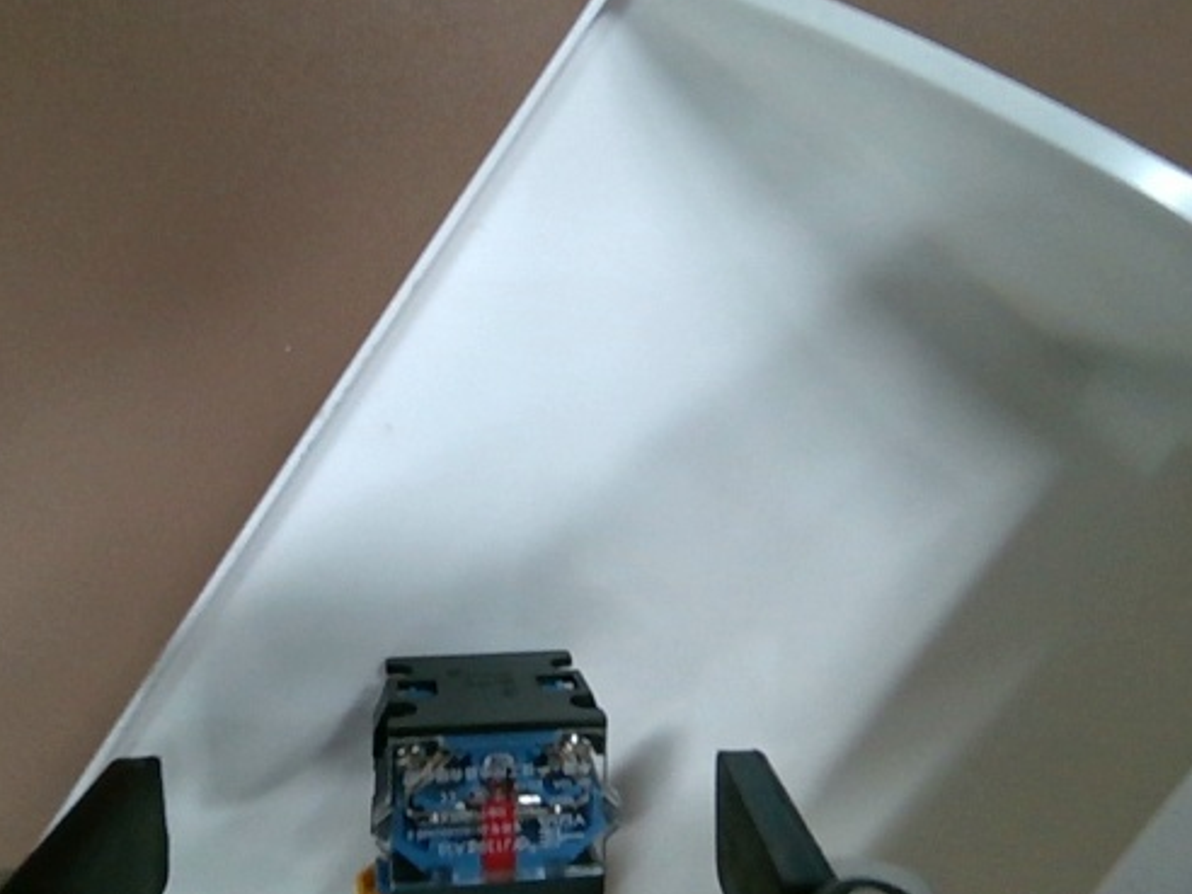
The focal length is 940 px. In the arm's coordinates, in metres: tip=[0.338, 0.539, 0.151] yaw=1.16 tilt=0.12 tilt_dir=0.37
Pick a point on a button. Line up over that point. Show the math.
Button: pixel (493, 817)
Where the gripper would land: (440, 771)
Gap right in the picture ≈ 0.007 m
Gap up in the picture ≈ 0.005 m, after correcting for the viewing angle (in raw pixels, the point is below the landing spot)
Picture right, in the arm's axes = (cos(yaw), sin(yaw)) = (cos(1.16), sin(1.16)) = (0.399, 0.917)
Picture up, in the arm's axes = (-sin(yaw), cos(yaw)) = (-0.917, 0.399)
Move = gap right × picture right + gap up × picture up = 0.007 × (0.399, 0.917) + 0.005 × (-0.917, 0.399) = (-0.002, 0.008) m
Target = tip + move = (0.338, 0.539) + (-0.002, 0.008) = (0.336, 0.547) m
Distance to move = √((-0.002)² + 0.008²) = 0.008 m
Already lined up (within 0.02 m)? 0.008 < 0.02, so yes
